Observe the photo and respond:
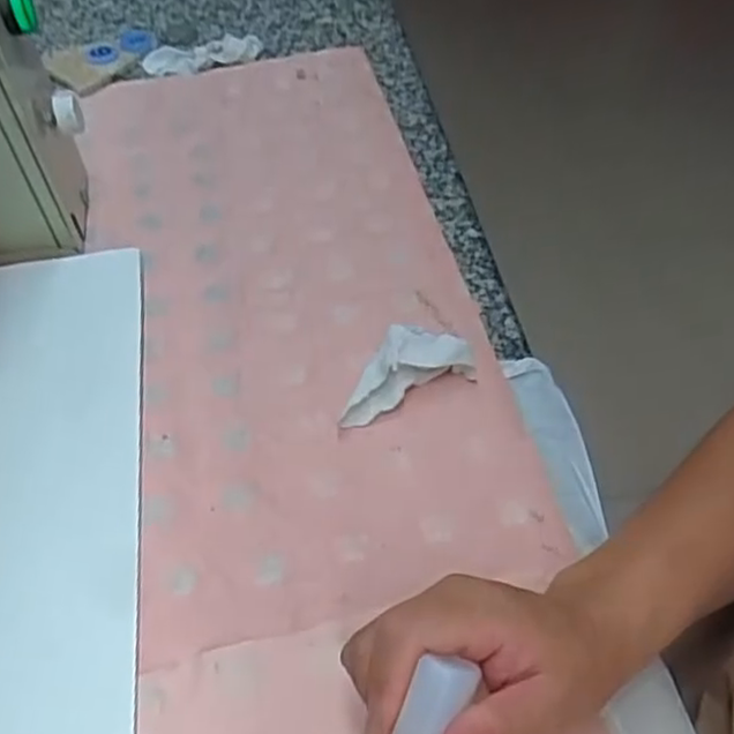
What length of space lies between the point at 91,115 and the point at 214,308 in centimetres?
27.6

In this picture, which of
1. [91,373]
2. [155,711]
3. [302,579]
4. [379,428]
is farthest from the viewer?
[91,373]

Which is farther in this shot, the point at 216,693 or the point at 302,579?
the point at 302,579

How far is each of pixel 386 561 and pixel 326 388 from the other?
12.1 cm

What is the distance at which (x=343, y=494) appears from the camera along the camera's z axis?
0.411m

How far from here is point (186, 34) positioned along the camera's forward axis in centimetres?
82.0

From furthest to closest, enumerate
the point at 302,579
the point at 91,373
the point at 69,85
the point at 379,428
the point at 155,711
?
the point at 69,85 → the point at 91,373 → the point at 379,428 → the point at 302,579 → the point at 155,711

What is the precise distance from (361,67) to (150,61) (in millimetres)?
202

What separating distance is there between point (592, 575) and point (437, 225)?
1.040 ft

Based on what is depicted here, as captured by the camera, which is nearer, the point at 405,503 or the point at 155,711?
the point at 155,711

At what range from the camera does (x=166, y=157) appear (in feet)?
2.111

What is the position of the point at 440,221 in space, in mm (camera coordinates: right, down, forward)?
(56, -105, 575)

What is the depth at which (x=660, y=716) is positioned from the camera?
0.325 meters

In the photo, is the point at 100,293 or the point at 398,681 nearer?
the point at 398,681

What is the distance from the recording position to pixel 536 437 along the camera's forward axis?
0.430 meters

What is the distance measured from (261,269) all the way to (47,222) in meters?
0.147

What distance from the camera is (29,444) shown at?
44.5 cm

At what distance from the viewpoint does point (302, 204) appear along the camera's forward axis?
0.592m

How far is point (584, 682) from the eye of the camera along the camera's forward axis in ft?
0.896

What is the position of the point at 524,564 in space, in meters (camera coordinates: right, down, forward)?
(0.081, 0.102, 0.377)

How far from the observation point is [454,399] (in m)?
0.448

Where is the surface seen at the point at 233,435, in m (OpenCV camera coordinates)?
(-0.076, 0.042, 0.441)

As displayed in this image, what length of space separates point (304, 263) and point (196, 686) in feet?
0.981
